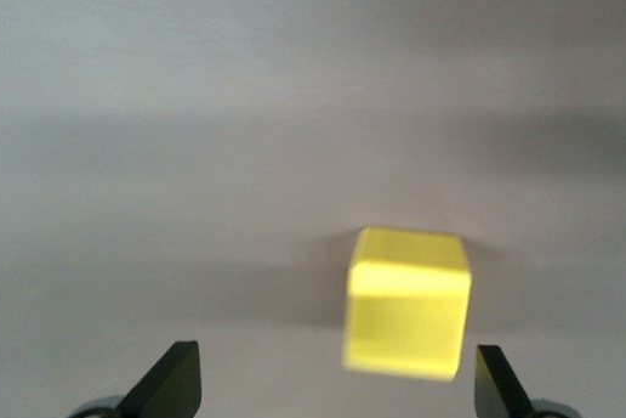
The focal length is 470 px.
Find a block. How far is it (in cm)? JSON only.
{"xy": [407, 303], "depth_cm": 20.1}
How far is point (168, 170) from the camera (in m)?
0.243
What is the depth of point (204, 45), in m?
0.227
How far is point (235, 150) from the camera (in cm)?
23.8
